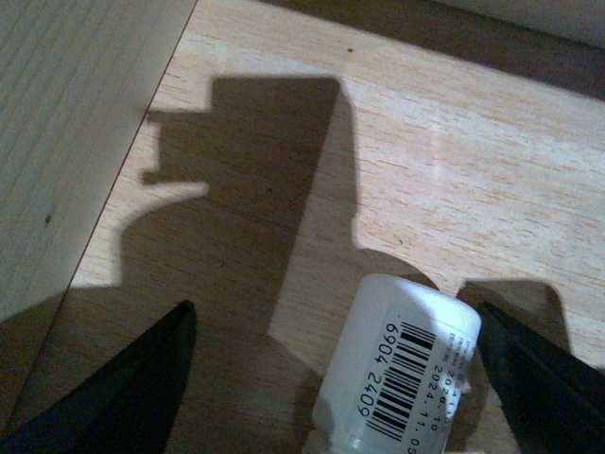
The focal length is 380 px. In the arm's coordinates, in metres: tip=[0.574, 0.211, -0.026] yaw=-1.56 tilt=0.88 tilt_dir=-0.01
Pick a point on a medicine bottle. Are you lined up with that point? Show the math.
Medicine bottle: pixel (397, 370)
Where the gripper would land if lowered vertically: (328, 320)
Offset right in the image ~ 0.012 m
Offset up in the image ~ -0.014 m
Image right, in the arm's axes = (cos(yaw), sin(yaw)) = (cos(-1.56), sin(-1.56)) = (0.011, -1.000)
Image up, in the arm's axes = (-sin(yaw), cos(yaw)) = (1.000, 0.011)
Move = offset right * image right + offset up * image up = 0.012 * (0.011, -1.000) + (-0.014) * (1.000, 0.011) = (-0.014, -0.012) m
Goal = tip + move = (0.574, 0.211) + (-0.014, -0.012) = (0.560, 0.199) m
Distance to move = sqrt((-0.014)**2 + (-0.012)**2) = 0.018 m
Lined up (within 0.02 m)? 0.018 < 0.02, so yes
